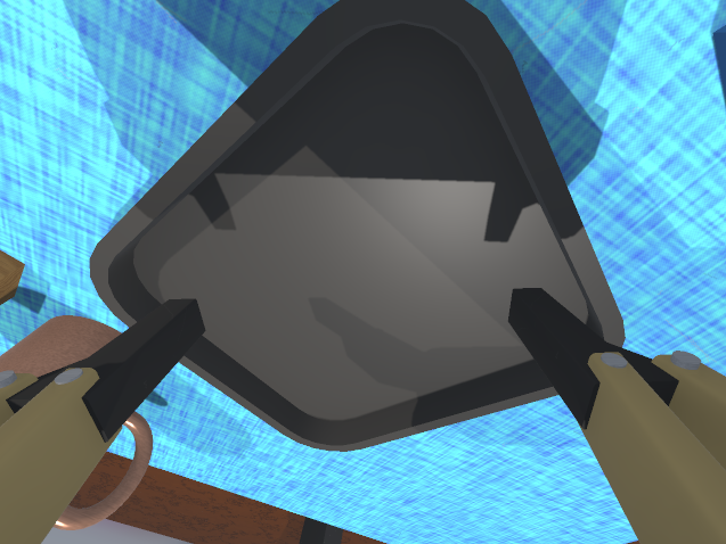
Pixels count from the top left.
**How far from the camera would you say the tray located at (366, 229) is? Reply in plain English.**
The tray located at (366, 229) sits about 5.6 inches away.

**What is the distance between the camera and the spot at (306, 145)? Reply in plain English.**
Approximately 5.0 inches.

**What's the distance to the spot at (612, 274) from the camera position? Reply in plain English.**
Roughly 5.5 inches.

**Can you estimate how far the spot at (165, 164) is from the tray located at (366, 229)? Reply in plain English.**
That's roughly 3.5 inches.

